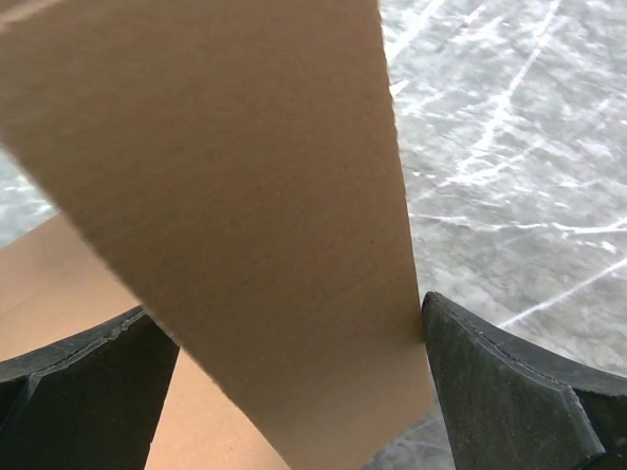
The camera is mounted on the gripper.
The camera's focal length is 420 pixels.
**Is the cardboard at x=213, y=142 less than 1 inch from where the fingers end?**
no

